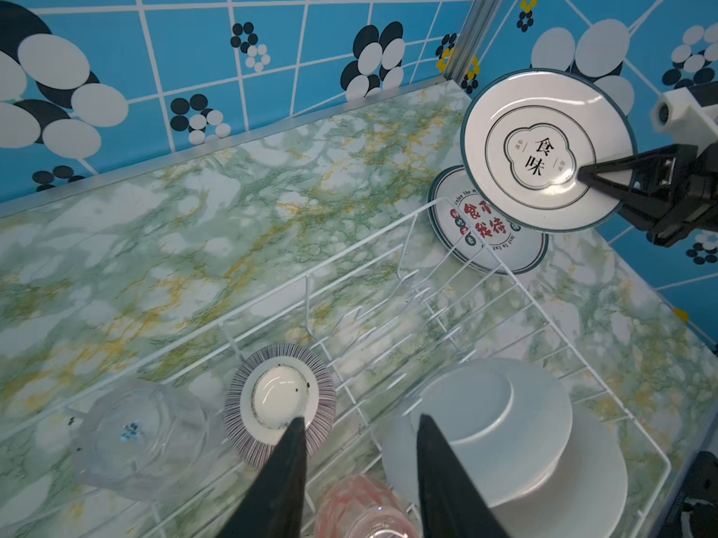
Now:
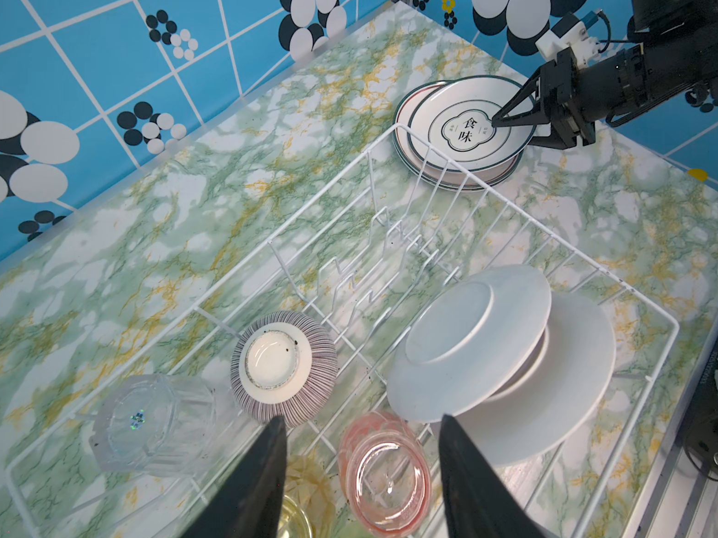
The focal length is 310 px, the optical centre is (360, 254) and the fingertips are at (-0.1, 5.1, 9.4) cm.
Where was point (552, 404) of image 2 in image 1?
[561, 526]
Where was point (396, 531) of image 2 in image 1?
out of view
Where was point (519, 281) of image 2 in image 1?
[542, 387]
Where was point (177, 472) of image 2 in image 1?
[148, 497]
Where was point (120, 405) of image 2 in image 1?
[113, 408]
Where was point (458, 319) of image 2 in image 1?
[475, 406]
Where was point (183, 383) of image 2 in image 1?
[184, 400]
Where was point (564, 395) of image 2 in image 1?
[574, 520]
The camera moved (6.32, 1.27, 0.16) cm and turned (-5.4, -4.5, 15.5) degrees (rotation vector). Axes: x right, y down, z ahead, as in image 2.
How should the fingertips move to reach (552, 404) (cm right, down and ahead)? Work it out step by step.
Match in image 1: (561, 526)
Lens distortion: small
Without the rotation = (561, 526) rotated by (5.4, 4.5, -15.5) degrees = (645, 429)
Parallax in x = 645 − 552 = 93 px
Pixels from centre = 645 − 360 = 285 px
Depth = (focal length × move right − pixels from centre × move ahead) ÷ parallax = (310 × 6.32 − 285 × 0.16) ÷ 93 = (1959.2 − 45.6) ÷ 93 = 1913.6 ÷ 93 = 20.6 cm
Right of the camera ≈ 12.8 cm
Down from the camera ≈ 9.3 cm
Offset = (right, down, depth) − fingertips = (12.8, 9.3, 20.6) − (-0.1, 5.1, 9.4) = (12.9, 4.2, 11.2) cm
Between the fingers? no
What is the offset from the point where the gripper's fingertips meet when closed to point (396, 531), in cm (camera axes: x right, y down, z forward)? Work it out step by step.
Match in image 1: out of view, so can't triangulate
Depth ≈ 21.4 cm
Right of the camera ≈ 2.5 cm
Down from the camera ≈ 18.0 cm
Offset = (right, down, depth) − fingertips = (2.5, 18.0, 21.4) − (-0.1, 5.1, 9.4) = (2.6, 12.9, 12.0) cm
Between the fingers? no
